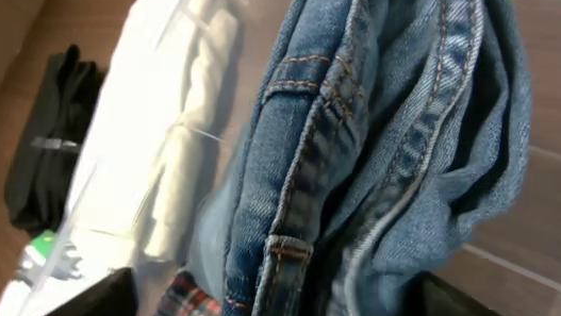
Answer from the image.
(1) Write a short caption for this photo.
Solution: Bunched-up blue denim close to the camera
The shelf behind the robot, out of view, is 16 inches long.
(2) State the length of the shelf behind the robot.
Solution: 16 inches
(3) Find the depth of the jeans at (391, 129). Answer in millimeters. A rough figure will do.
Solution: About 88 mm.
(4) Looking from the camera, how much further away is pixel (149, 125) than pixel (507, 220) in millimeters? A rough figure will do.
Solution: About 138 mm.
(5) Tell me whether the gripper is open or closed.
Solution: Can't tell for sure; the fabric hides the space between the dark shapes at the bottom edge
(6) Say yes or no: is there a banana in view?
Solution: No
